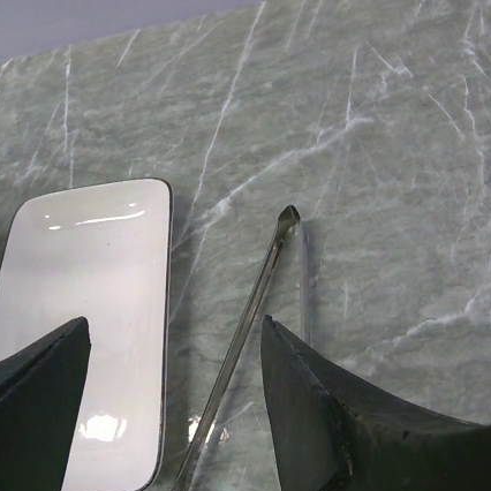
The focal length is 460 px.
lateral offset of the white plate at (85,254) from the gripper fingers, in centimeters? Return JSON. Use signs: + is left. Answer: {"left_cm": 8.6}
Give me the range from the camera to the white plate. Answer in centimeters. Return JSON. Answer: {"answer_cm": 40.0}
